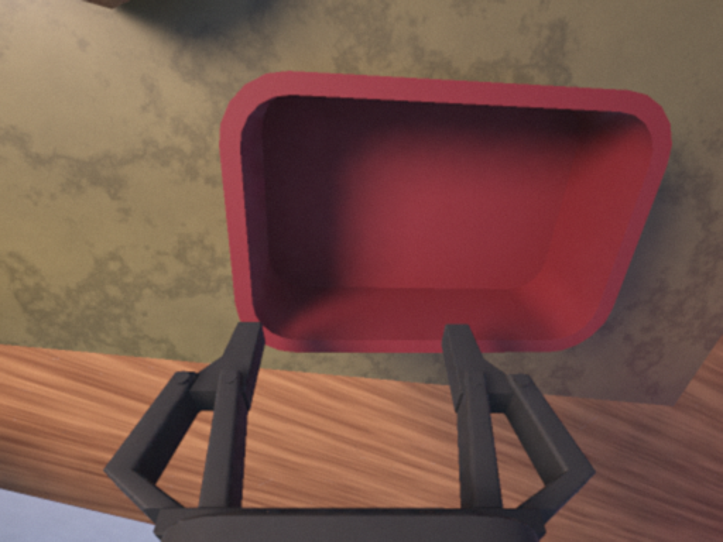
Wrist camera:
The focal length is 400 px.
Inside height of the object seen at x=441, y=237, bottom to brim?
0.050m

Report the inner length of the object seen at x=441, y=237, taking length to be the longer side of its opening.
0.153m

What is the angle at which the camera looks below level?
63 deg

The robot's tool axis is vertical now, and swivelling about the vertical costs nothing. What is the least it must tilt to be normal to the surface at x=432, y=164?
0 deg

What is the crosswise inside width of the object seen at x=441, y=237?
0.100m

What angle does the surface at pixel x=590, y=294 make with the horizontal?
90 deg

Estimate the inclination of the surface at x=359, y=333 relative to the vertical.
3 deg

